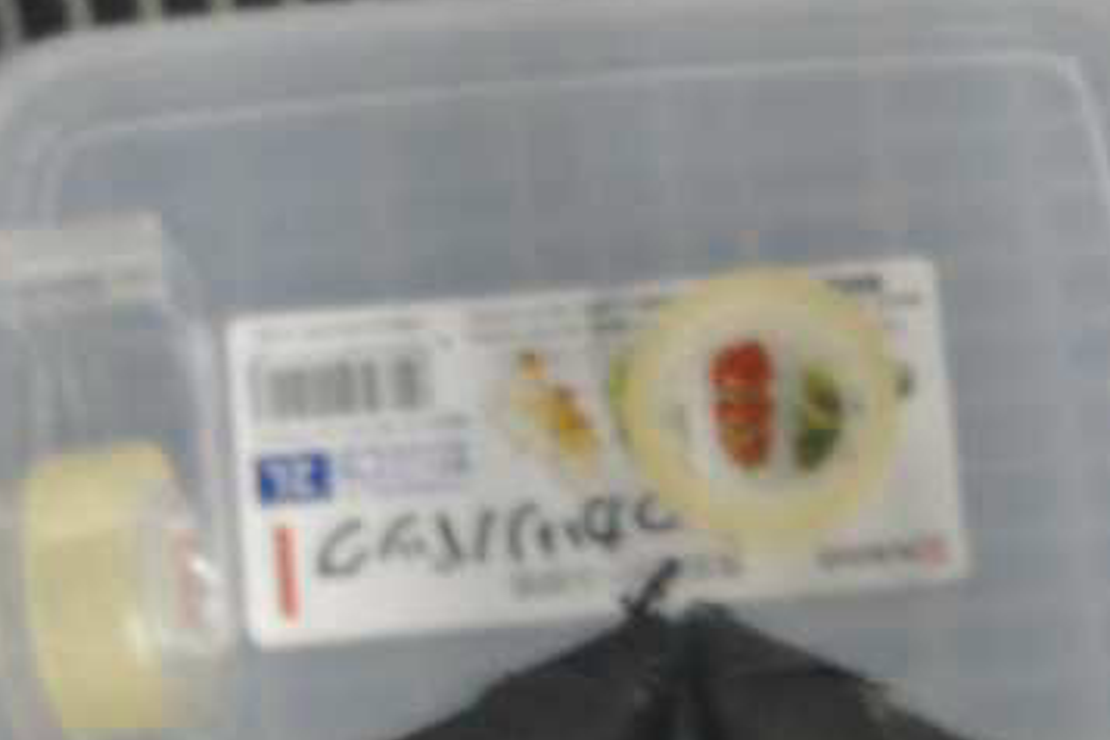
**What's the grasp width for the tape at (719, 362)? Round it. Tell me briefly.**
I'd say 0.04 m.

